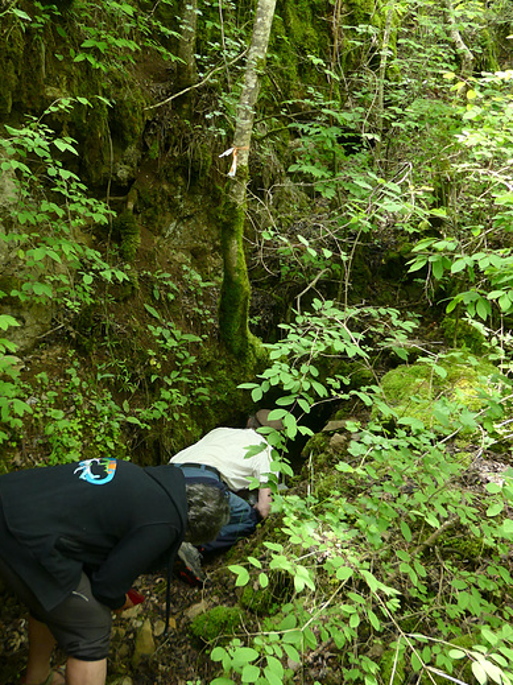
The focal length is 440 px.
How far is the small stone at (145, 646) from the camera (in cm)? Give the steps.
Opposite edges: (146, 619), (139, 665)
Actual size ≈ 31.0 cm
Apparent size = √((146 − 139)² + (665 − 619)²) = 47 px
Distance from the camera = focal length × actual size ÷ apparent size = 440 × 31.0 ÷ 47 = 290.2 cm
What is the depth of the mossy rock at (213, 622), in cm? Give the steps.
Opposite edges: (190, 630), (241, 617)
Actual size ≈ 34.5 cm
Apparent size = √((241 − 190)² + (630 − 617)²) = 53 px
Distance from the camera = focal length × actual size ÷ apparent size = 440 × 34.5 ÷ 53 = 286.4 cm
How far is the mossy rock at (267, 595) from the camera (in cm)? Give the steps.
Opposite edges: (240, 605), (293, 581)
Actual size ≈ 38.4 cm
Apparent size = √((293 − 240)² + (605 − 581)²) = 58 px
Distance from the camera = focal length × actual size ÷ apparent size = 440 × 38.4 ÷ 58 = 291.3 cm
